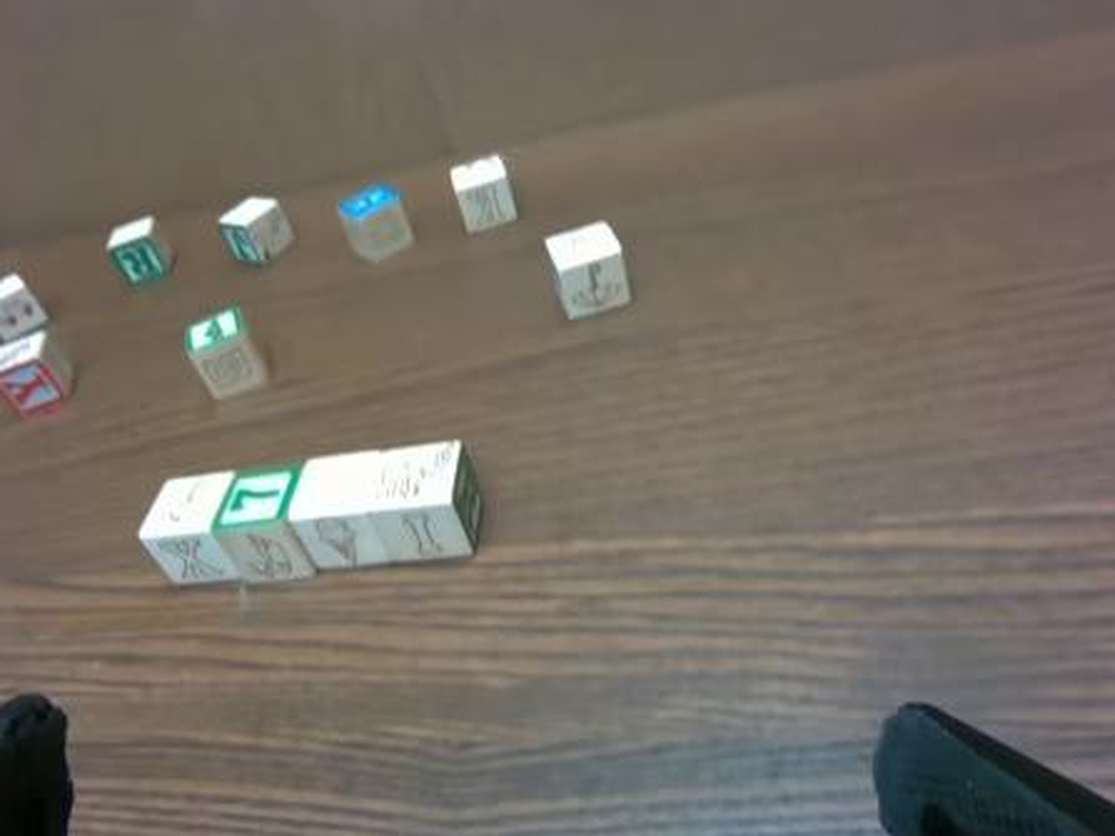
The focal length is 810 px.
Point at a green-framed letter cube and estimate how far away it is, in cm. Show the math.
Position in the image: (253, 527)
Edge pixels: (252, 470), (268, 579)
Size in pixels = sqrt((268 - 252)**2 + (579 - 470)**2) = 110 px
Real size ~ 4.0 cm
Depth = focal length * real size / size in pixels = 810 * 4.0 / 110 = 29.5 cm
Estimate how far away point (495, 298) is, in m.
0.407
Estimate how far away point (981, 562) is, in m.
0.230
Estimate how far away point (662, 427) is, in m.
0.305
